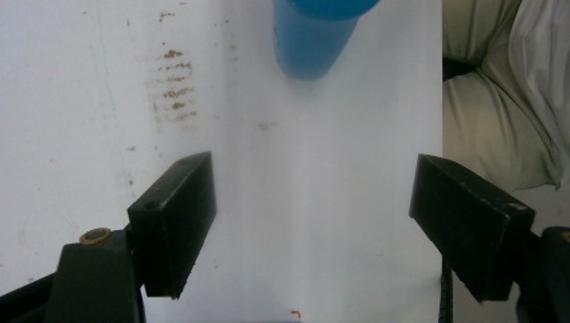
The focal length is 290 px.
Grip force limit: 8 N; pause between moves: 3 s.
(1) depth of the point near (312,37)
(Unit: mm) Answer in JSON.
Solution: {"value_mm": 126}
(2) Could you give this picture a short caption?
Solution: Open black gripper over a marked white surface
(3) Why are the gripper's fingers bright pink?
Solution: They aren't pink; they're black.
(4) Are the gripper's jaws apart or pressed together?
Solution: Apart
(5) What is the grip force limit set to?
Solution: 8 N
